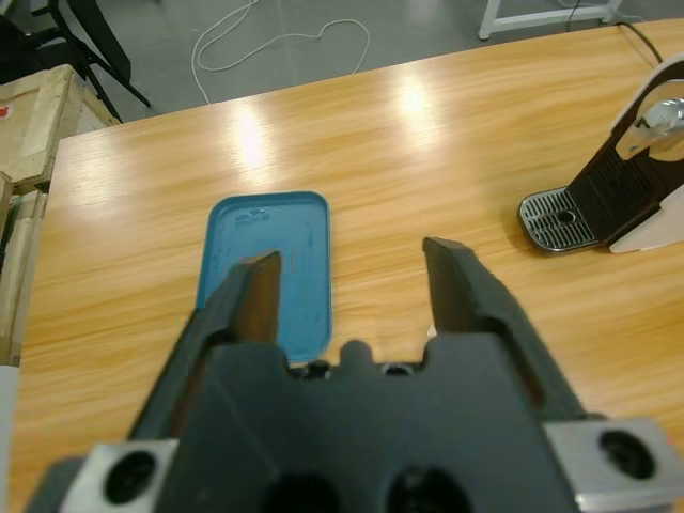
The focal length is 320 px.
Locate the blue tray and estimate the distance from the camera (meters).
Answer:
[304, 269], 0.414 meters

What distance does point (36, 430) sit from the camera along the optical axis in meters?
0.36

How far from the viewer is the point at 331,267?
415 millimetres

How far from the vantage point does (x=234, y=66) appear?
170.6cm

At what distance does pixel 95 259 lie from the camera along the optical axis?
447 millimetres

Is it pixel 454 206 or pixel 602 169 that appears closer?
pixel 602 169

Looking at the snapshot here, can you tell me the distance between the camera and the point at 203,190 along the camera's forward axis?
47.8 cm

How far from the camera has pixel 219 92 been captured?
1.64 metres

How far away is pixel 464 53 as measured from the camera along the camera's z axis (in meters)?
0.55

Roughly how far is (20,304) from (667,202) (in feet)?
3.43

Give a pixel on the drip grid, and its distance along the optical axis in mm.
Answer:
(561,217), 389 mm

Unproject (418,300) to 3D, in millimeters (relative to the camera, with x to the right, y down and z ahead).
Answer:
(85, 29, 389)

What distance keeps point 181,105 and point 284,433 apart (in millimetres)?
2012

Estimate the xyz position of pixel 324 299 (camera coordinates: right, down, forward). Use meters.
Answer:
(-0.031, 0.028, 0.397)

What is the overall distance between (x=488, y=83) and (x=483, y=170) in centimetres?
17.8

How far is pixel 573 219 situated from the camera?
38.6 centimetres

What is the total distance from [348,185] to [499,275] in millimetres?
239

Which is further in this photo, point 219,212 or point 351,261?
point 219,212

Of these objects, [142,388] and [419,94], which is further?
[419,94]
